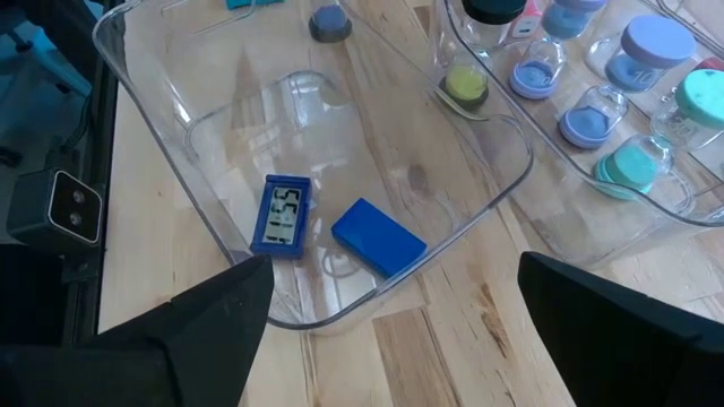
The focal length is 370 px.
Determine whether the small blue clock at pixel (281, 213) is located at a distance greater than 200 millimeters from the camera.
Yes

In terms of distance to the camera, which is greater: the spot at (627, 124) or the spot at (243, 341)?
The spot at (627, 124)

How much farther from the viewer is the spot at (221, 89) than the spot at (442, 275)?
80 millimeters

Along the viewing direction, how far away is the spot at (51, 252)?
245 millimeters

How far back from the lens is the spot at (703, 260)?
279 millimeters

